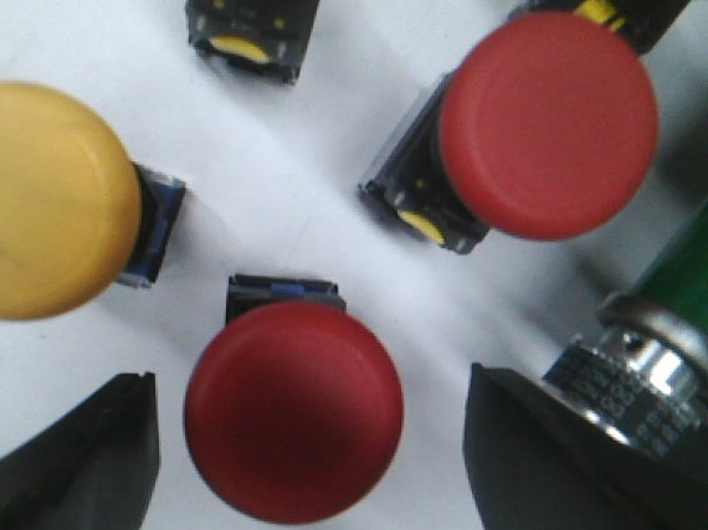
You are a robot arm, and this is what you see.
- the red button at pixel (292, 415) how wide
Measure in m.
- 0.037m
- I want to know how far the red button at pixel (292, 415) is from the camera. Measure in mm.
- 103mm
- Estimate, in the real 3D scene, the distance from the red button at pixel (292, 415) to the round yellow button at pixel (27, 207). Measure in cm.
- 5.4cm
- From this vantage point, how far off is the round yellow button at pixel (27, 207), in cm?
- 9.7cm
